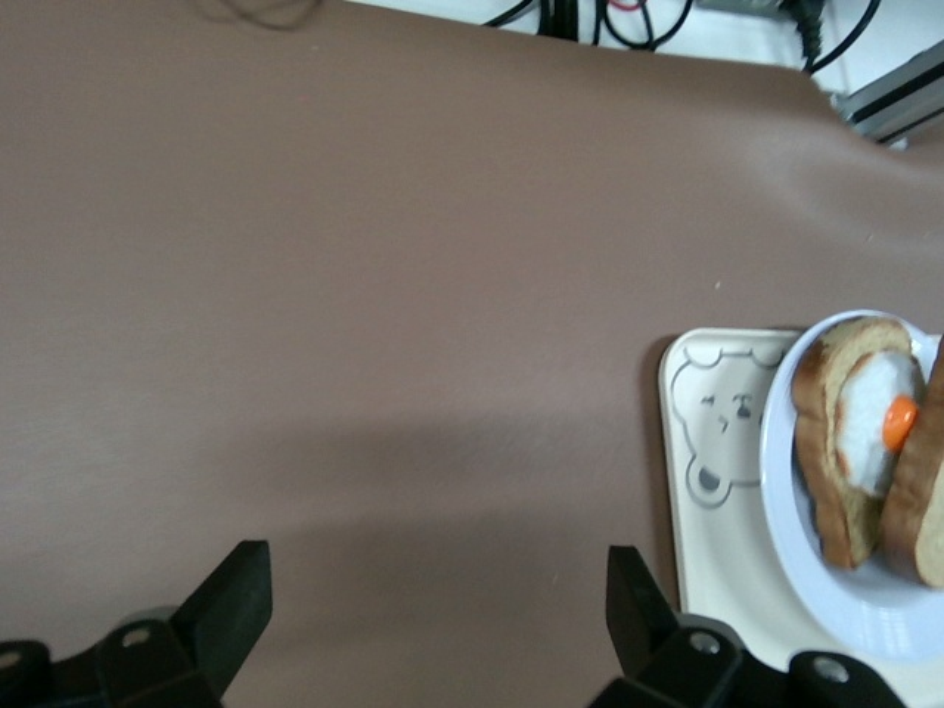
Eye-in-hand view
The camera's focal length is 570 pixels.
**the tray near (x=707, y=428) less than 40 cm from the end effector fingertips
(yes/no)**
Yes

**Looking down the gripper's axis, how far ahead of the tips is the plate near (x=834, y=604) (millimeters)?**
178 mm

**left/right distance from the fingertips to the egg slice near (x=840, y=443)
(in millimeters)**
231 mm right

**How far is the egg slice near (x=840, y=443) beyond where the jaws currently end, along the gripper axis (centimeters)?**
18.2 cm

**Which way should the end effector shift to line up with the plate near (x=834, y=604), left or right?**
Right

